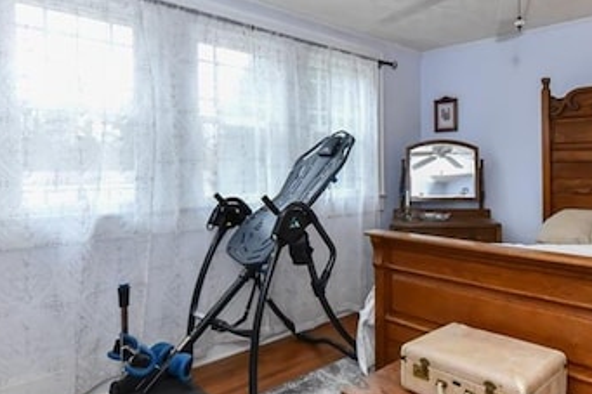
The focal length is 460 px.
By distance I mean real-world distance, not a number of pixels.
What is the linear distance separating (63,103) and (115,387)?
152cm

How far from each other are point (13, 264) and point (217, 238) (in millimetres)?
956

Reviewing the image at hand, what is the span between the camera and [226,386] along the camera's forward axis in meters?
2.97

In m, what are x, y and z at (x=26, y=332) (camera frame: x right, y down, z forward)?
(-1.28, 0.66, 2.70)

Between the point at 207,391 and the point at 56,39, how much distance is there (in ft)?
6.83

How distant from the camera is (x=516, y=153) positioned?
3.79 metres

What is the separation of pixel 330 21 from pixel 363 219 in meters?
1.69

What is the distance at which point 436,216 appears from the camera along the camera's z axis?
12.6 ft

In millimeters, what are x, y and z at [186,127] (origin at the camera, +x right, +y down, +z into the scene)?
(-642, -444, 3106)

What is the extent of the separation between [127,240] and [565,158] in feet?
10.2

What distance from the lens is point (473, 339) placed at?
169 centimetres

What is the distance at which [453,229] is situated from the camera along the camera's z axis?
3680mm

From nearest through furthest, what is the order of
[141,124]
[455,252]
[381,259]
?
[455,252]
[381,259]
[141,124]

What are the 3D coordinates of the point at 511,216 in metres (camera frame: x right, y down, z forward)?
(1.93, 0.18, 3.86)

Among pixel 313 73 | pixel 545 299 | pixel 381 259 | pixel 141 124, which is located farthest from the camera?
pixel 313 73

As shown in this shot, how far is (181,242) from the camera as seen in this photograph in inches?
125

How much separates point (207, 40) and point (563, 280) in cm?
256

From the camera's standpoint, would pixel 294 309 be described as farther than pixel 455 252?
Yes

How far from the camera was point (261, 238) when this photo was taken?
2827 millimetres

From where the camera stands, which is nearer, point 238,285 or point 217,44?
point 238,285

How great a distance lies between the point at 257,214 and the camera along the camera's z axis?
2.98 m

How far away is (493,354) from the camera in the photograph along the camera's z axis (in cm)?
152

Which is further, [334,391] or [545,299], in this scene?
[334,391]
